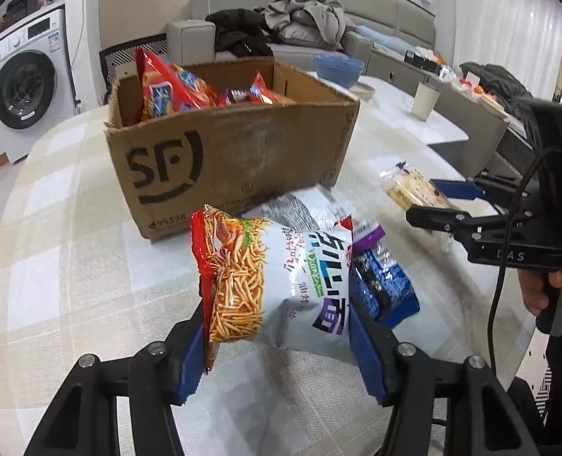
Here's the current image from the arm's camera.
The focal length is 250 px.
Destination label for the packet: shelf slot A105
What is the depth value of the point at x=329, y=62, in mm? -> 857 millimetres.
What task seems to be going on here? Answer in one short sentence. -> Grippers are picking up snack packets around a cardboard box on a table.
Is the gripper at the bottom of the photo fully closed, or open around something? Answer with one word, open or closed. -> Open
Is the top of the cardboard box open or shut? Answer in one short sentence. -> The top of the cardboard box is open.
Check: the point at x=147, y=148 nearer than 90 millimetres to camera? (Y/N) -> N.
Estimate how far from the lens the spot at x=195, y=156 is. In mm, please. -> 186 millimetres.
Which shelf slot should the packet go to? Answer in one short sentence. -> The packet should go to shelf slot A105.
